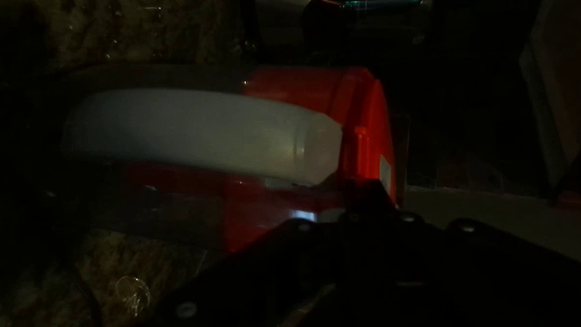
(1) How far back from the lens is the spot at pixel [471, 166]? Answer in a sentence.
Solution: It's roughly 59 cm from the lens.
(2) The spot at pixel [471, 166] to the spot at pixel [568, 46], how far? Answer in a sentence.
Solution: I get 24 cm.
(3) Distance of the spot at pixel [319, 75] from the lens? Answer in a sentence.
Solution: The camera is 21 cm from the spot at pixel [319, 75].
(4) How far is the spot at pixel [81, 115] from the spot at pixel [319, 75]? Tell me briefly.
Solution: Roughly 13 cm in a straight line.
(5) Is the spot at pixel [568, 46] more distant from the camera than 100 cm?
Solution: no
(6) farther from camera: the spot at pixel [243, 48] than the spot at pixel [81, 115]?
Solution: yes
